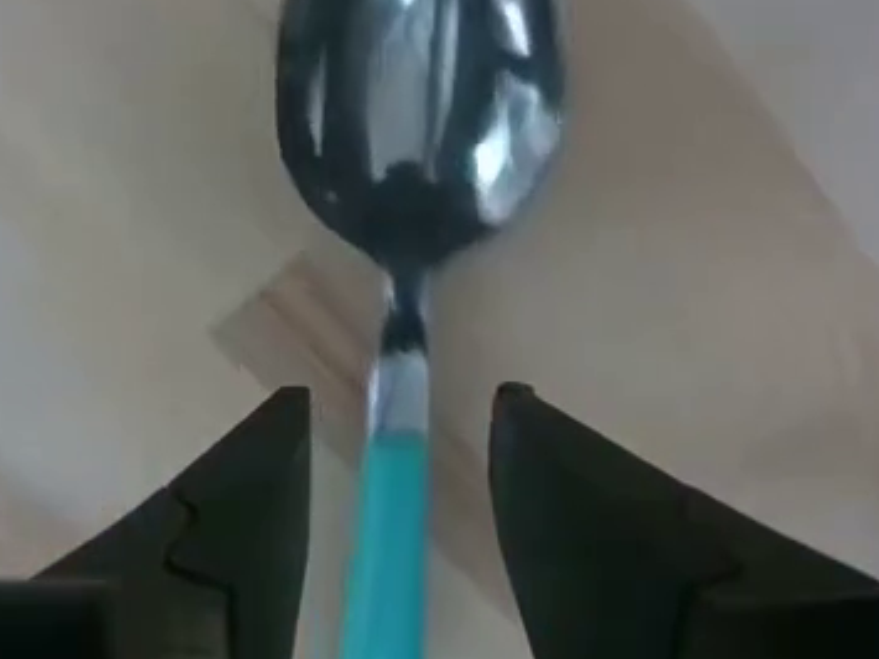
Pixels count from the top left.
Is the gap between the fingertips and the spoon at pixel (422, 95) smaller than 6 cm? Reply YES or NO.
YES.
